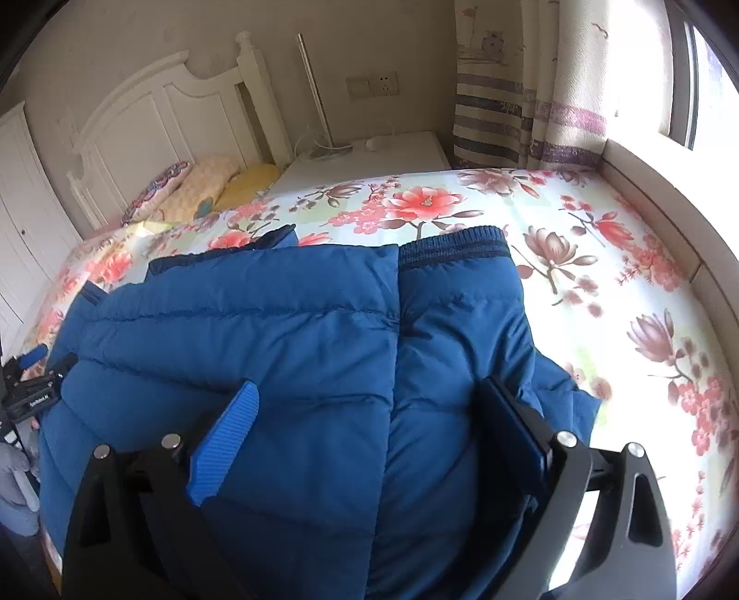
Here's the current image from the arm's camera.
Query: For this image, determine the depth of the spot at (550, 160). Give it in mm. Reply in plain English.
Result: In camera coordinates, the spot at (550, 160) has a depth of 281 millimeters.
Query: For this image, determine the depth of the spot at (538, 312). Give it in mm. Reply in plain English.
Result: In camera coordinates, the spot at (538, 312) has a depth of 167 millimeters.
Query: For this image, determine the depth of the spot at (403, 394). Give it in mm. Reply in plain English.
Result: In camera coordinates, the spot at (403, 394) has a depth of 115 millimeters.
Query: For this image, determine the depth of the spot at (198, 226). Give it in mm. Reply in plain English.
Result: In camera coordinates, the spot at (198, 226) has a depth of 365 millimeters.
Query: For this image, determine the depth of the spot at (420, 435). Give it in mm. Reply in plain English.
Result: In camera coordinates, the spot at (420, 435) has a depth of 104 millimeters.
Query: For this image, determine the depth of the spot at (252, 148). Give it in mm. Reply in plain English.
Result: In camera coordinates, the spot at (252, 148) has a depth of 895 millimeters.
